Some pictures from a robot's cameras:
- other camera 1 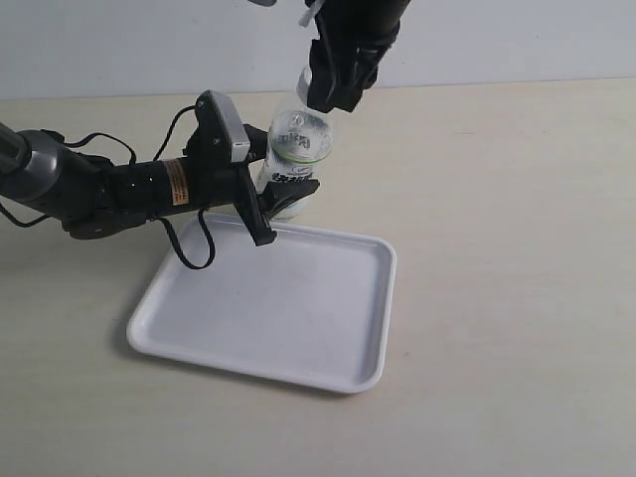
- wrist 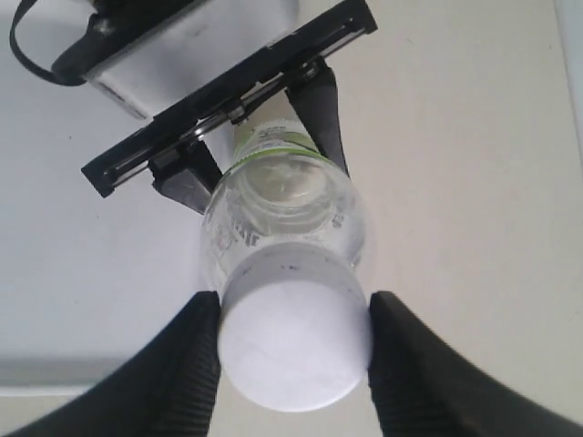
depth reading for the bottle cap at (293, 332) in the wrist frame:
9.9 centimetres
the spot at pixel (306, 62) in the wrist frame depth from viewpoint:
21.5 centimetres
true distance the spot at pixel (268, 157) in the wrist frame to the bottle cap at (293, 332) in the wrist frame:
9.6 centimetres
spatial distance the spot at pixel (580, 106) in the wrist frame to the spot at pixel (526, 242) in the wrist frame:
14.0 centimetres
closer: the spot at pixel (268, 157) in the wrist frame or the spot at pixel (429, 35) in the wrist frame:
The spot at pixel (268, 157) in the wrist frame
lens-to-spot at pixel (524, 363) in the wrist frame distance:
39.7 centimetres
